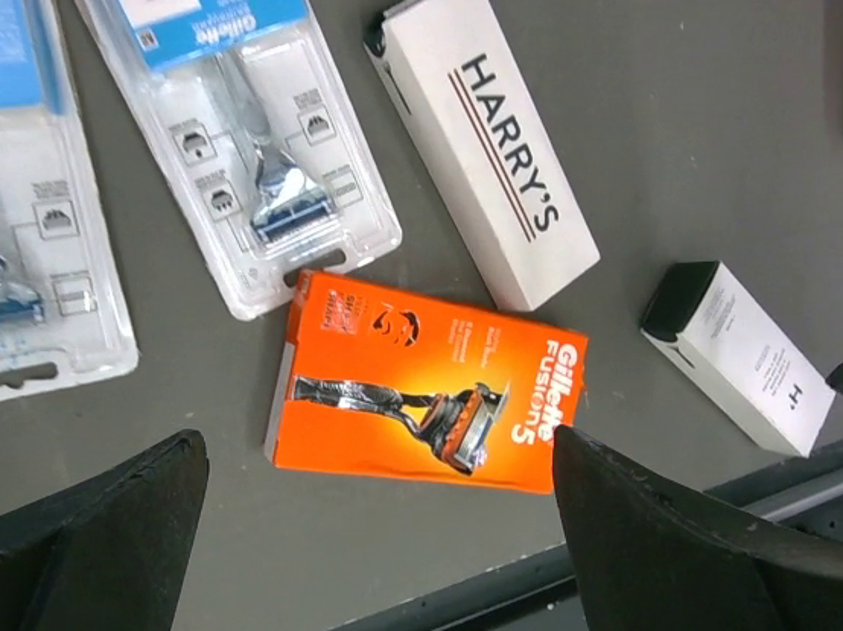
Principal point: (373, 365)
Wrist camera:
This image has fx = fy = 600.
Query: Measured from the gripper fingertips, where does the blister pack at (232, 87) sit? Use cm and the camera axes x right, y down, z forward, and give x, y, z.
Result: -6.7, -15.0, 12.9
